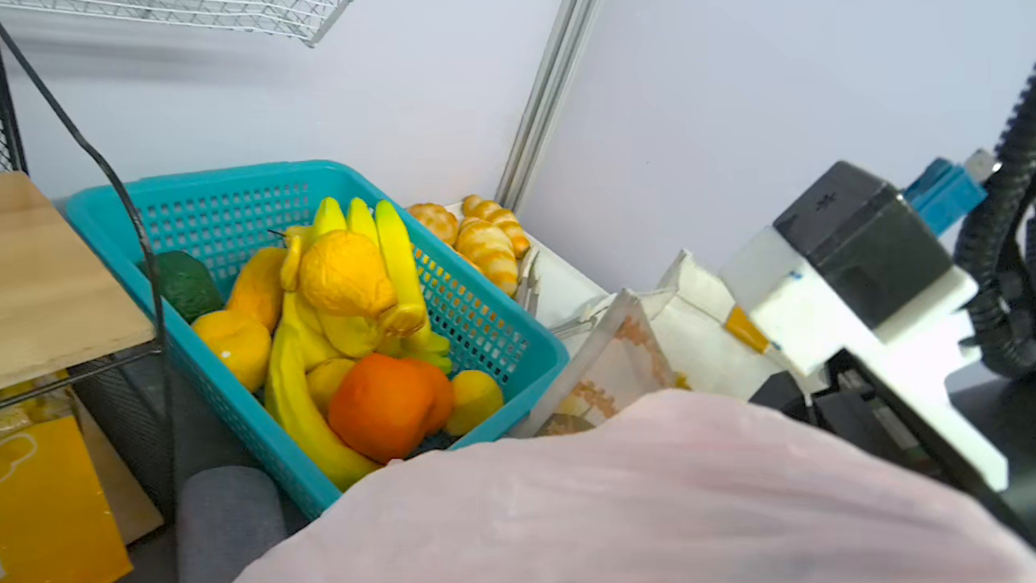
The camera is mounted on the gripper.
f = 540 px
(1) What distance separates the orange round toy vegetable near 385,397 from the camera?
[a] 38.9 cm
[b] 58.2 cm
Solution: [a]
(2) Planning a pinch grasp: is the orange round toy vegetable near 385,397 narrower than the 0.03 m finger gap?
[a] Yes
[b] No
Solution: [b]
